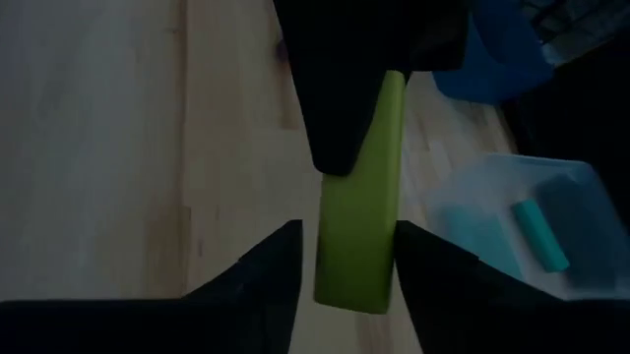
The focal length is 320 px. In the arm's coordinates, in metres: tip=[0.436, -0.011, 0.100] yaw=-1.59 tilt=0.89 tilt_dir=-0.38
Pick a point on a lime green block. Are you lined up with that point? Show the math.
Lime green block: pixel (359, 195)
Spot straight below the gripper: (349, 233)
Gap right in the image ≈ -0.006 m, after correcting for the viewing angle (in raw pixels, the point is right of the landing spot)
Gap up in the image ≈ 0.006 m
Image right, in the arm's axes = (cos(yaw), sin(yaw)) = (cos(-1.59), sin(-1.59)) = (-0.019, -1.000)
Image up, in the arm's axes = (-sin(yaw), cos(yaw)) = (1.000, -0.019)
Move = gap right * image right + gap up * image up = -0.006 * (-0.019, -1.000) + 0.006 * (1.000, -0.019) = (0.006, 0.006) m
Target = tip + move = (0.436, -0.011) + (0.006, 0.006) = (0.442, -0.005) m
Distance to move = sqrt(0.006^2 + 0.006^2) = 0.008 m
Lined up (within 0.02 m)? 0.008 < 0.02, so yes
